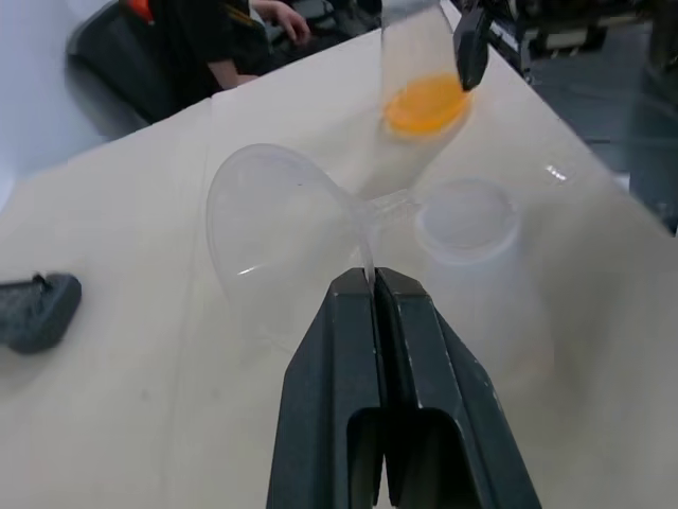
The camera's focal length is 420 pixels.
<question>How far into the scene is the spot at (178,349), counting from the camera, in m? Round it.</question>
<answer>0.38 meters</answer>
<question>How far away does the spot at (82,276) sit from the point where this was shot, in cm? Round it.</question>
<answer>51 centimeters</answer>
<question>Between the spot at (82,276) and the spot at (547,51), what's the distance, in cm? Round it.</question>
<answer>54 centimeters</answer>
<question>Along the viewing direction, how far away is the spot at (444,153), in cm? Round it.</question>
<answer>43 centimeters</answer>
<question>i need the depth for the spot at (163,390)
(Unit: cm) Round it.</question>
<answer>35 centimeters</answer>
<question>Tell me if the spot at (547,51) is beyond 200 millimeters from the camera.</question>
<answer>yes</answer>
